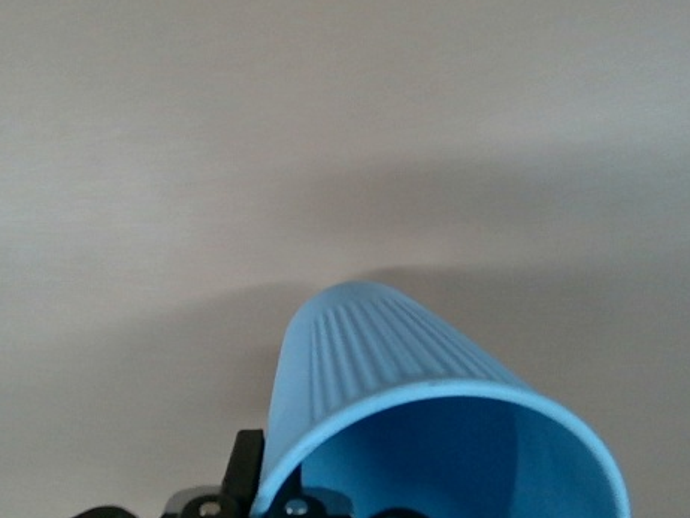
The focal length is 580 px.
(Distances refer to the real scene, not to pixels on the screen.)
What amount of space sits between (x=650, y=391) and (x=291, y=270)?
176 mm

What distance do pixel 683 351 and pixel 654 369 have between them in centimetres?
1.5

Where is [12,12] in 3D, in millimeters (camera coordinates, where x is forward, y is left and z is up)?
(235, 140, 104)

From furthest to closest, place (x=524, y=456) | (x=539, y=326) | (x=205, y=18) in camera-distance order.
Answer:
(x=539, y=326)
(x=205, y=18)
(x=524, y=456)

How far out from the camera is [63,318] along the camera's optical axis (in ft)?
0.81

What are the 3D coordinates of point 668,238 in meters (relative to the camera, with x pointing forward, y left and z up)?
(0.270, -0.145, 0.009)

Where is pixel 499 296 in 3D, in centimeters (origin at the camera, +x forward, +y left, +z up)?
(26.6, -6.9, -1.7)

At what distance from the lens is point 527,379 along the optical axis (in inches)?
10.67

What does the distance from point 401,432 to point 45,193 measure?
7.22 inches

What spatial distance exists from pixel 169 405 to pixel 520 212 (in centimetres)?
18.0

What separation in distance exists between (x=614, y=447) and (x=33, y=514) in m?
0.27

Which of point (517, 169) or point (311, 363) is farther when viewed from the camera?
point (517, 169)

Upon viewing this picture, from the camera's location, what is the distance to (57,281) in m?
0.25

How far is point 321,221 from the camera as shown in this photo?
0.837 ft

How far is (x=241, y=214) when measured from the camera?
25.2cm

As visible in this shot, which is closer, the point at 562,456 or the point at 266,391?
the point at 562,456

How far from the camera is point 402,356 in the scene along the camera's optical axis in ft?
0.48

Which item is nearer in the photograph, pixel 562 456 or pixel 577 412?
pixel 562 456

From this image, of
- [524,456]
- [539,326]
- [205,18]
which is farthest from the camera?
[539,326]

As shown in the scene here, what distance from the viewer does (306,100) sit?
25.0cm

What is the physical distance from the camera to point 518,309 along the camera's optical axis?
26.7 cm

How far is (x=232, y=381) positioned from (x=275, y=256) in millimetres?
60

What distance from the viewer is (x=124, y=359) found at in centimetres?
25.3
